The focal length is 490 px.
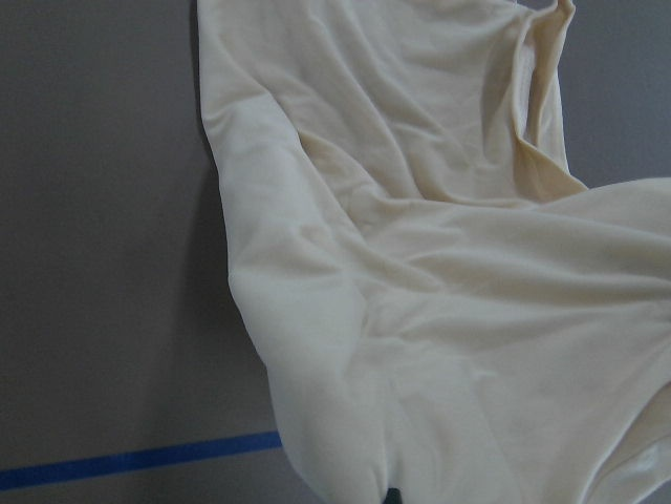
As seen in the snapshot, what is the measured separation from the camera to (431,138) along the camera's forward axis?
340 mm

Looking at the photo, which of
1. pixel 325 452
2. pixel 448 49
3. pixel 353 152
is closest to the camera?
pixel 325 452

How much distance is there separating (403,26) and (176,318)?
0.805 feet

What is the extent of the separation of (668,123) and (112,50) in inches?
18.07

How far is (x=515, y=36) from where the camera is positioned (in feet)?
1.177

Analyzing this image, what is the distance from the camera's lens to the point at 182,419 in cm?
27.9

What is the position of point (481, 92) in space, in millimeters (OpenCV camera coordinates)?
(107, -119, 359)

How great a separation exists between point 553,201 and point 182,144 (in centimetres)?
26.6

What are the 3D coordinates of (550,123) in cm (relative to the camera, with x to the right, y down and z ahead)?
(16.4, -10.0, 37.1)

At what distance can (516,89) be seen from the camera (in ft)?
1.167

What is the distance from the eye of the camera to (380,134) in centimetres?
32.1

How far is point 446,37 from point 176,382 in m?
0.294

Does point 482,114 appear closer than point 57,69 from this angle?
No

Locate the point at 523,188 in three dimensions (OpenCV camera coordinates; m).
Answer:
(0.139, -0.049, 0.363)

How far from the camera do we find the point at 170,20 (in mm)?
284

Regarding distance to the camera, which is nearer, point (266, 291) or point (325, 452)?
point (325, 452)

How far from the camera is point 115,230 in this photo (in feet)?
0.886

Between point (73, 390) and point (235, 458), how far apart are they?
98mm

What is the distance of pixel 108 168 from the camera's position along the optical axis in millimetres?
270

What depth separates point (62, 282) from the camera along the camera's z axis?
0.260 m

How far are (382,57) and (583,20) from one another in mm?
202

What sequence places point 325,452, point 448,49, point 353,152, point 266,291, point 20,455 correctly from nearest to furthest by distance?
point 325,452
point 266,291
point 20,455
point 353,152
point 448,49

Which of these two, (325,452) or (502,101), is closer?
(325,452)
